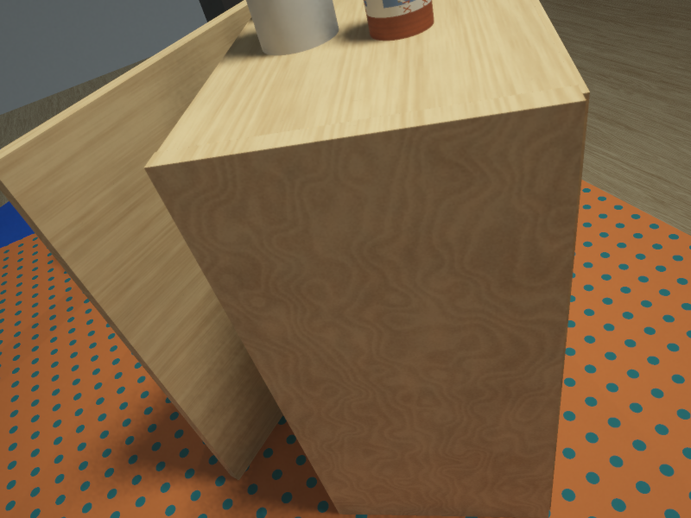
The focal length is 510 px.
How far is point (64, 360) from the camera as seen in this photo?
0.879 meters

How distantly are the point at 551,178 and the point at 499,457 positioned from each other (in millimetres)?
299

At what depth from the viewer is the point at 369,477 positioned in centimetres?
51.3

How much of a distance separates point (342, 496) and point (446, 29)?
46.5 centimetres

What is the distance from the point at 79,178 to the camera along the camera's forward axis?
392 millimetres

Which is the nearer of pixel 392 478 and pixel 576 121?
pixel 576 121

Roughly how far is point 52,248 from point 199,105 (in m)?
0.168

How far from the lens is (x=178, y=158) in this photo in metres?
0.280

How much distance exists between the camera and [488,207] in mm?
275

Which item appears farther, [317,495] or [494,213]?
[317,495]

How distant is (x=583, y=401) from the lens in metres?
0.619

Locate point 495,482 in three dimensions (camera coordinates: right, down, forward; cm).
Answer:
(14.4, 21.4, 49.2)

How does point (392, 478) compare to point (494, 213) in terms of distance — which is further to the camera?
point (392, 478)

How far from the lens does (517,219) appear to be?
279 mm

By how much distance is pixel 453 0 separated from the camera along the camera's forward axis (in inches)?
14.63

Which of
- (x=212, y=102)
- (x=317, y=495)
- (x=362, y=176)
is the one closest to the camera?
(x=362, y=176)

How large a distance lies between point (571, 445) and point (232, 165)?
51.6cm

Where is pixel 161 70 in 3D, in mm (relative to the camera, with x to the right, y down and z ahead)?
(-156, -160, 434)

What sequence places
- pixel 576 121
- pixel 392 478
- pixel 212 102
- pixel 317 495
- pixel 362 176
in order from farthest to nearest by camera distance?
1. pixel 317 495
2. pixel 392 478
3. pixel 212 102
4. pixel 362 176
5. pixel 576 121

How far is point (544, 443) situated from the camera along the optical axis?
17.09 inches

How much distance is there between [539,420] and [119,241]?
0.376 m

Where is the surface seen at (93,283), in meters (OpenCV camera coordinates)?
(-0.206, 0.020, 0.419)

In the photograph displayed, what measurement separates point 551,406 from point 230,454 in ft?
1.276
